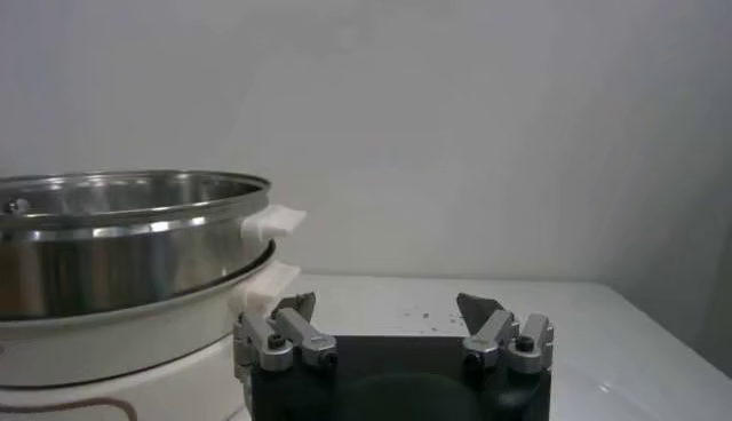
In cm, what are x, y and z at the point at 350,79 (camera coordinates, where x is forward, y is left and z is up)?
(66.1, 3.5, 23.4)

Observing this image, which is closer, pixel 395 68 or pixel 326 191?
pixel 395 68

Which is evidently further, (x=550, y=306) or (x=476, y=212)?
(x=476, y=212)

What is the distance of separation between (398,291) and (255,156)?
364mm

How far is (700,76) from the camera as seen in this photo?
610mm

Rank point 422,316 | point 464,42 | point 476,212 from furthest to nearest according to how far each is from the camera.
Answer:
1. point 476,212
2. point 464,42
3. point 422,316

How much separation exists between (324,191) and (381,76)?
232 mm

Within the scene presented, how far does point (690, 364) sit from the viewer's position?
1.467 ft

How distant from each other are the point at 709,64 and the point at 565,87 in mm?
225

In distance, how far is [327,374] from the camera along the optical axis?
0.465ft

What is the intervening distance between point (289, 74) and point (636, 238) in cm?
69.4

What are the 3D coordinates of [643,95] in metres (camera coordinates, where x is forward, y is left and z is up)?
(0.623, -0.459, 0.196)

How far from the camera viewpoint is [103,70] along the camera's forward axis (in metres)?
0.694

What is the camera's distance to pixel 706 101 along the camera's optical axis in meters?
0.618

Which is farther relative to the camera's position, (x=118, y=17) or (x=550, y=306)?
(x=118, y=17)

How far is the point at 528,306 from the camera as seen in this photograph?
606 millimetres

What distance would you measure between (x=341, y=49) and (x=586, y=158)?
469 mm

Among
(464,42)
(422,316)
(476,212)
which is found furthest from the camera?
(476,212)

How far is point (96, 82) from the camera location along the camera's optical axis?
0.699m

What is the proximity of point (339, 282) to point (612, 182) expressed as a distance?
1.721 feet

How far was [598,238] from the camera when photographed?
2.238 feet

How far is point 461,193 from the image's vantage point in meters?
0.685

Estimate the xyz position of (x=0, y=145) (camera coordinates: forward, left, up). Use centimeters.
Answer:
(73.9, 73.4, 13.2)
